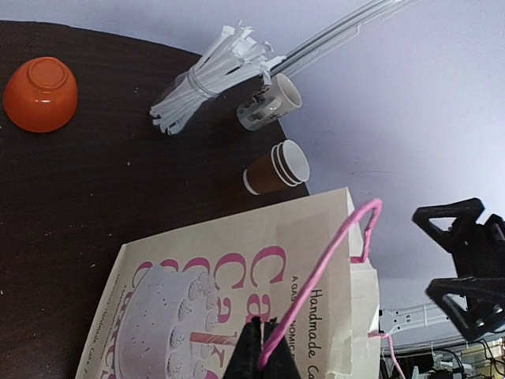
Would the small orange bowl located at [41, 90] be cut away before the middle if you cropped the photo bit by bit from its left side?
a: no
b: yes
b
Which way should the camera pan to push the small orange bowl located at [41, 90] further from the centre of the view, right or left?
a: left
b: right
b
